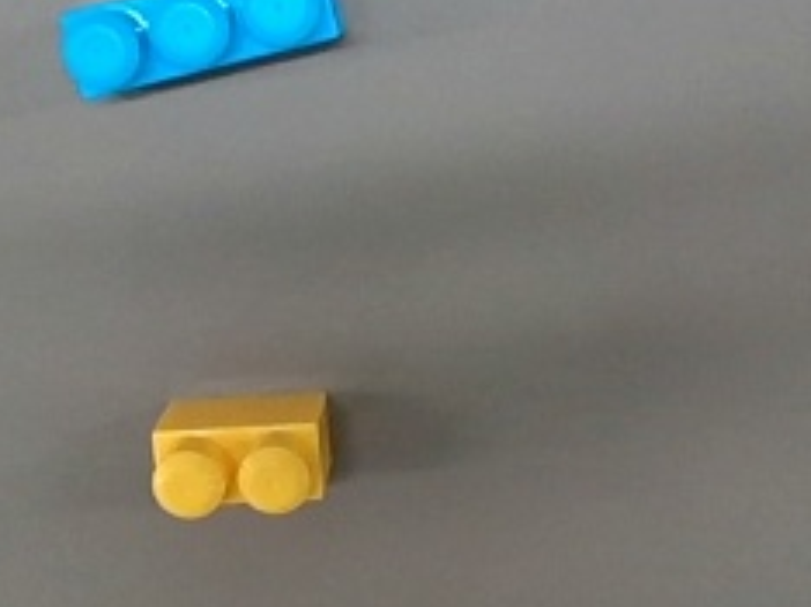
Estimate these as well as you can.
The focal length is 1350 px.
width of the yellow block located at [251, 452]?
A: 3.0 centimetres
B: 1.4 centimetres
C: 6.5 centimetres
Answer: C
How far away from the viewer does the yellow block located at [251, 452] sit?
A: 19.3 centimetres
B: 31.0 centimetres
C: 49.7 centimetres
Answer: C
How far is the blue three-stud brick located at [275, 8] from where the picture was taken?
A: 45.7 centimetres
B: 96.0 centimetres
Answer: A
